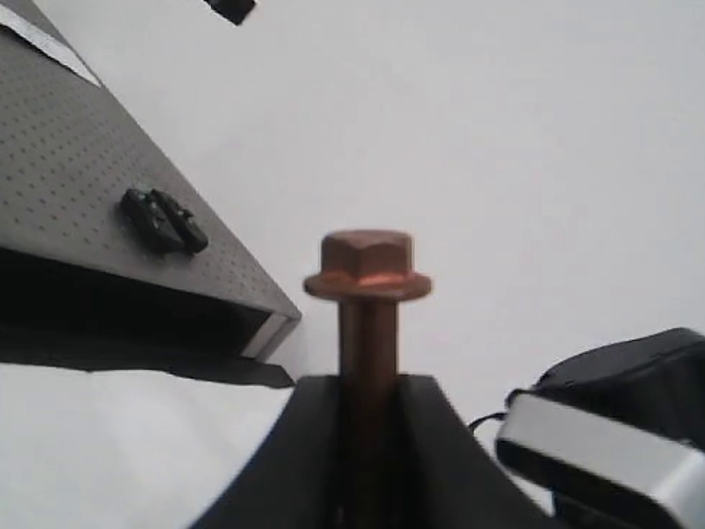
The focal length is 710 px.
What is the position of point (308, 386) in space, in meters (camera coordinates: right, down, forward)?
(-0.007, 0.019, 0.110)

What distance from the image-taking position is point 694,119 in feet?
2.419

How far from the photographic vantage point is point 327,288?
10.1cm

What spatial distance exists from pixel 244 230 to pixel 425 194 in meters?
0.278

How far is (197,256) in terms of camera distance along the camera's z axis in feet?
2.743

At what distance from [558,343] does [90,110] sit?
0.709 meters

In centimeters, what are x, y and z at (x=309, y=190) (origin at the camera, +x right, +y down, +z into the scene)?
(-5.8, -10.1, 96.4)

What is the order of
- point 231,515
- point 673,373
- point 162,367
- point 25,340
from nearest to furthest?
point 231,515 → point 673,373 → point 25,340 → point 162,367

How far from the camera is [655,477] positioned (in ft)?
0.636

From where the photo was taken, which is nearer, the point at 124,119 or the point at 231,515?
the point at 231,515

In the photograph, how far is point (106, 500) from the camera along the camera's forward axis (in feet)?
1.622

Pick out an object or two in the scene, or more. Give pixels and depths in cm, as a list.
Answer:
- copper bolt (369, 279): 10.1 cm

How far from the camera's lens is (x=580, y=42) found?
80.8 cm

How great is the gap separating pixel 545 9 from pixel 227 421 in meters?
0.586

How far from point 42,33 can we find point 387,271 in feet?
4.037

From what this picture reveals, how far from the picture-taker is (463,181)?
856 millimetres

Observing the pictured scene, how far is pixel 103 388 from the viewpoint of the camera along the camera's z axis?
595 mm

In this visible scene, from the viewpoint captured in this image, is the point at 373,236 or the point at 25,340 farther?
the point at 25,340
